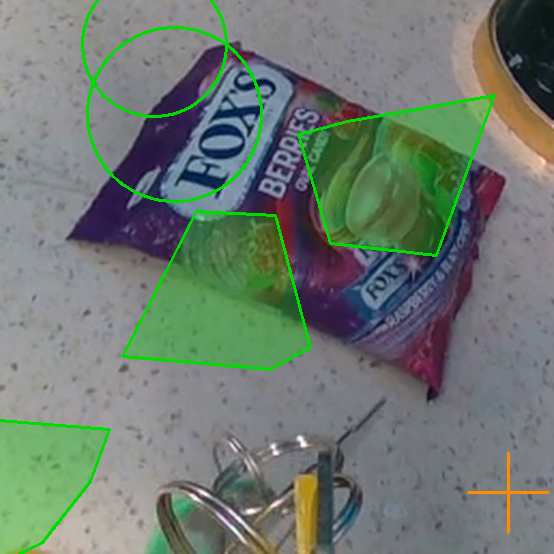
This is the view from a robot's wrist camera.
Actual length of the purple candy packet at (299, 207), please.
About 163 millimetres.

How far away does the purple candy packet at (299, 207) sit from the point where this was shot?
About 350 millimetres.

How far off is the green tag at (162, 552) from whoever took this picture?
About 291 millimetres.

